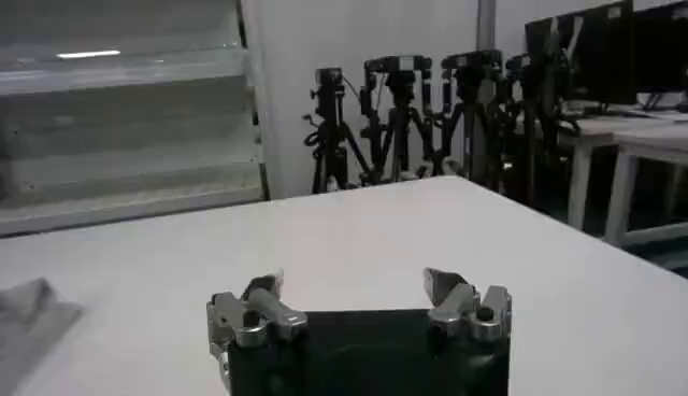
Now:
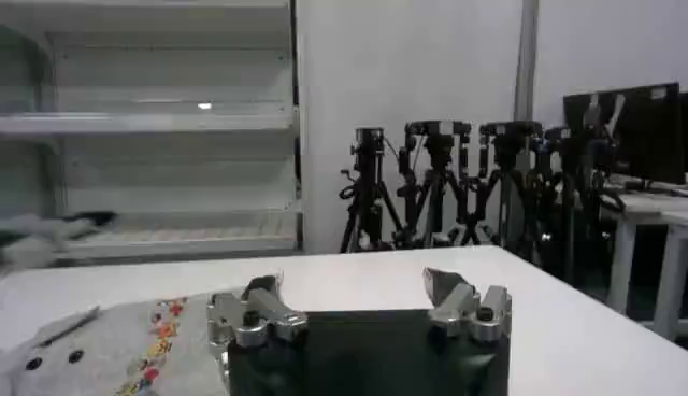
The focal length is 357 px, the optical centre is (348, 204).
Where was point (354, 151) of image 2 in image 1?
[314, 94]
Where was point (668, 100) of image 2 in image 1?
[623, 20]
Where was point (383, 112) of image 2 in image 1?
[339, 52]
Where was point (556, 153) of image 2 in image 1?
[517, 82]
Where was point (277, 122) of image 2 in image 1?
[232, 69]
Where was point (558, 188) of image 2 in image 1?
[520, 118]
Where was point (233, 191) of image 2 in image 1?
[193, 146]
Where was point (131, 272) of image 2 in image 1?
[88, 236]
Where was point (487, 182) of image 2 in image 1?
[451, 117]
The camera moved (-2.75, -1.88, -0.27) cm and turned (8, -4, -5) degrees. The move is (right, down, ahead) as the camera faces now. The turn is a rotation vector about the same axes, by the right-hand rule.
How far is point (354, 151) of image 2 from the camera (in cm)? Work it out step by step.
Same point in image 1: (314, 94)
Lens distortion: small
Without the rotation = (314, 94) rotated by (-8, 4, 5) degrees = (347, 146)
Disparity in x = 347 − 354 = -7 px, too small to triangulate
Depth by eye ≈ 127.4 cm
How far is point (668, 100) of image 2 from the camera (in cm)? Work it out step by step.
Same point in image 1: (623, 20)
Lens distortion: small
Without the rotation = (623, 20) rotated by (-8, 4, 5) degrees = (661, 96)
Disparity in x = 661 − 668 = -7 px, too small to triangulate
Depth by eye ≈ 119.7 cm
